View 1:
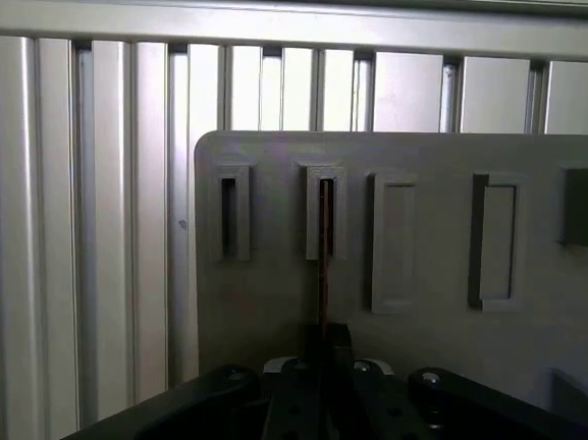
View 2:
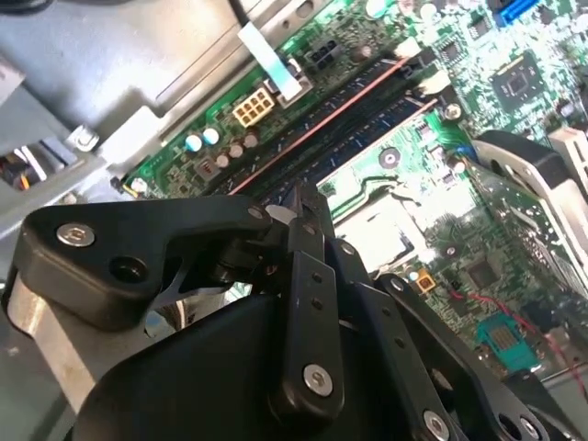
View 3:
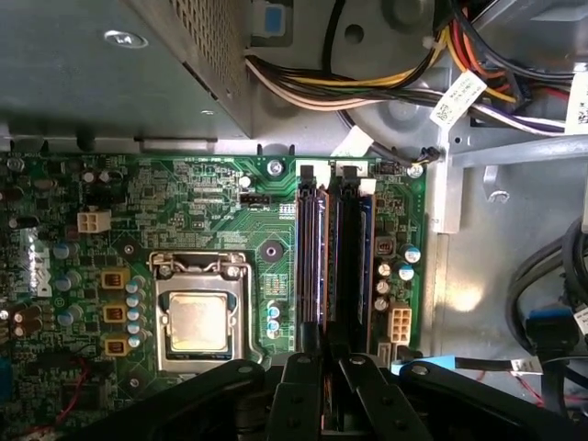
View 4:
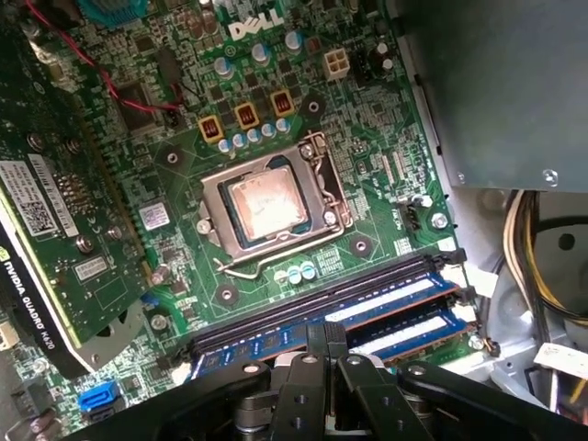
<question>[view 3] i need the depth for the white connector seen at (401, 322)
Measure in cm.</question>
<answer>18.6 centimetres</answer>
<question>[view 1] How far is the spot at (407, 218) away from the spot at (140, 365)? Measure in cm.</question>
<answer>13.3 centimetres</answer>
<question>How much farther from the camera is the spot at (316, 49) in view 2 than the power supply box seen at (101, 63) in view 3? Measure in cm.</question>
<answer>10.3 centimetres</answer>
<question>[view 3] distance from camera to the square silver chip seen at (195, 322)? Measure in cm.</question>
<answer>19.1 centimetres</answer>
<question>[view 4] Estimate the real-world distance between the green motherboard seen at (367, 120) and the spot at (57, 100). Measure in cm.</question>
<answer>14.3 centimetres</answer>
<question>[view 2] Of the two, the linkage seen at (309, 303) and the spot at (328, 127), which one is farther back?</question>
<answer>the spot at (328, 127)</answer>
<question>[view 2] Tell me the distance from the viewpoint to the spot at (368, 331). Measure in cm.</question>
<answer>8.5 centimetres</answer>
